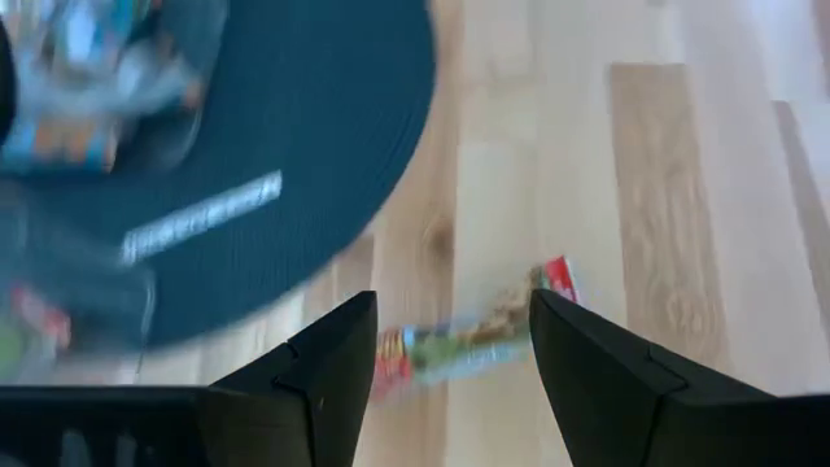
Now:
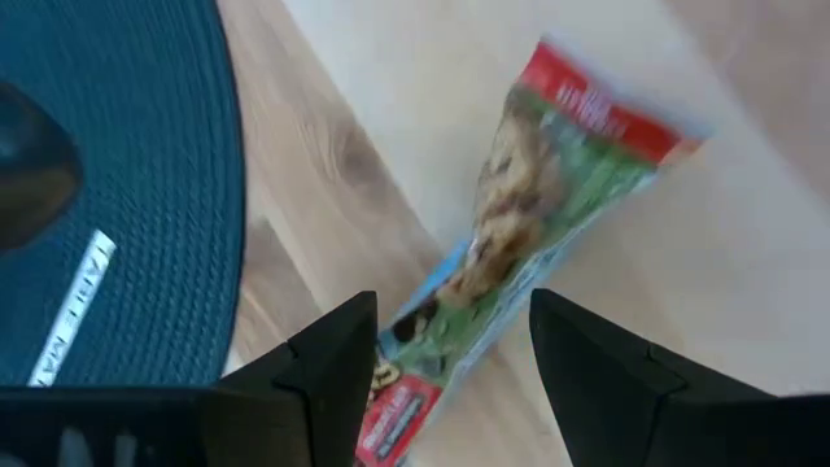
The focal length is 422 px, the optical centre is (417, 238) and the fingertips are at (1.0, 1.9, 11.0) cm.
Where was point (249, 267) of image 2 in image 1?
[347, 254]
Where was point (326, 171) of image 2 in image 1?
[422, 237]
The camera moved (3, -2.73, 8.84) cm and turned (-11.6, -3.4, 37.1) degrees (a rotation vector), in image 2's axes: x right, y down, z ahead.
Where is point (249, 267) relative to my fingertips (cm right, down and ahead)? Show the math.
In image 1: (347, 254)
Lens distortion: small
Corrected for the turn = (347, 254) rotated by (11.6, 3.4, -37.1) degrees = (368, 205)
Disparity in x = 368 - 249 = 119 px
Pixels from centre = 368 - 417 = -49 px
Depth = (focal length * move right - pixels from centre * move ahead) / disparity = (422 * 3 - (-49) * 8.84) / 119 = (1266 - (-433.16)) / 119 = 1699.16 / 119 = 14.3 cm
Right of the camera = (x - centre x) * depth / focal length = (249 - 417) * 14.3 / 422 = -5.7 cm
Down from the camera = (y - centre y) * depth / focal length = (267 - 238) * 14.3 / 422 = 1.0 cm
Offset = (right, down, depth) - fingertips = (-5.7, 1.0, 14.3) - (1.0, 1.9, 11.0) = (-6.7, -0.9, 3.3) cm
Would the fingertips close on that exact spot? no
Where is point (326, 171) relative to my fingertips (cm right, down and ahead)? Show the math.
In image 1: (422, 237)
Lens distortion: small
Corrected for the turn = (422, 237) rotated by (11.6, 3.4, -37.1) degrees = (417, 145)
Disparity in x = 417 - 326 = 91 px
Pixels from centre = 417 - 417 = 0 px
Depth = (focal length * move right - pixels from centre * move ahead) / disparity = (422 * 3 - 0 * 8.84) / 91 = (1266 - 0) / 91 = 1266 / 91 = 13.9 cm
Right of the camera = (x - centre x) * depth / focal length = (326 - 417) * 13.9 / 422 = -3.0 cm
Down from the camera = (y - centre y) * depth / focal length = (171 - 238) * 13.9 / 422 = -2.2 cm
Offset = (right, down, depth) - fingertips = (-3.0, -2.2, 13.9) - (1.0, 1.9, 11.0) = (-4.0, -4.1, 2.9) cm
Would the fingertips close on that exact spot? no
